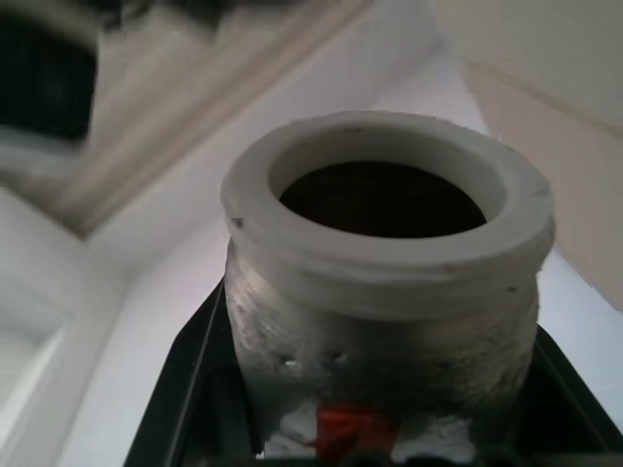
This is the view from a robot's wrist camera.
distance from camera to the point at (289, 144)?
A) 6.2 centimetres
B) 3.5 centimetres
A

How far apart are the point at (289, 144) and the point at (281, 191) in real space, point to point? Answer in centimetres.
0.8 centimetres

What depth would a depth sensor at the camera report for the point at (281, 191)?
A) 3.2 centimetres
B) 6.4 centimetres
C) 1.6 centimetres
B

Checking: how far is the point at (472, 190) from my camera right now?
A) 6.3 centimetres
B) 8.8 centimetres
A

How far from the camera would you say the point at (351, 132) is?
A) 9.8 centimetres
B) 6.2 centimetres
B

i need the depth for the point at (18, 56)
A) 24.0 centimetres
B) 11.1 centimetres
B

